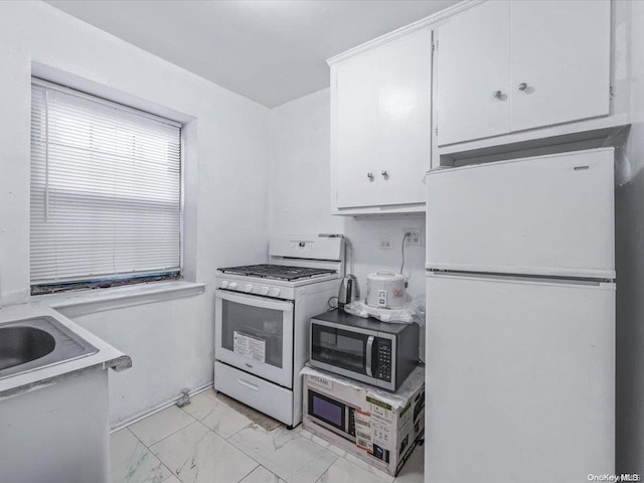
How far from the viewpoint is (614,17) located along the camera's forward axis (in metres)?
1.21

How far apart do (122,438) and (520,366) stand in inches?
87.7

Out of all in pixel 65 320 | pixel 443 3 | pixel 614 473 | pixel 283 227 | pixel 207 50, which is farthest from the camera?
pixel 283 227

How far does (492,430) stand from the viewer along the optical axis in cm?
122

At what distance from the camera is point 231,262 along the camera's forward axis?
2.61 m

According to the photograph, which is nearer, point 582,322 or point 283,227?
point 582,322

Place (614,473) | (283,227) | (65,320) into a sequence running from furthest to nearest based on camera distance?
(283,227), (65,320), (614,473)

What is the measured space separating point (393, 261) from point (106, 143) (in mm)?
2178

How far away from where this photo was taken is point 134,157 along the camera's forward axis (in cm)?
216

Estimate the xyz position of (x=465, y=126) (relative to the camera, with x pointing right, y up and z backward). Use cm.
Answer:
(76, 61, -156)

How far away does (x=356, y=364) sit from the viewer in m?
1.72

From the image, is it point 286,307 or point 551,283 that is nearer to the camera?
point 551,283

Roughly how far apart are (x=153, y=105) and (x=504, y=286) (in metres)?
2.42

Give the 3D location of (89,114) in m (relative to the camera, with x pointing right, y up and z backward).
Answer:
(-1.53, 0.83, -1.95)

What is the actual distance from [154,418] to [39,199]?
157cm

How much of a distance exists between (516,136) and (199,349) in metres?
2.54

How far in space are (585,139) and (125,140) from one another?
2781mm

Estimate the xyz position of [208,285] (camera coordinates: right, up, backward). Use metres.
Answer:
(-0.92, -0.36, -2.42)

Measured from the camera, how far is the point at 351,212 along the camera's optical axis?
2.05 metres

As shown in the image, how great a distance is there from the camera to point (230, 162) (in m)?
2.59

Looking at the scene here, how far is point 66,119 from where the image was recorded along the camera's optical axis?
1853 mm

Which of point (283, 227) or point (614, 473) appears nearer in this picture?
point (614, 473)

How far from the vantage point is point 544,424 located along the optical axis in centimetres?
112
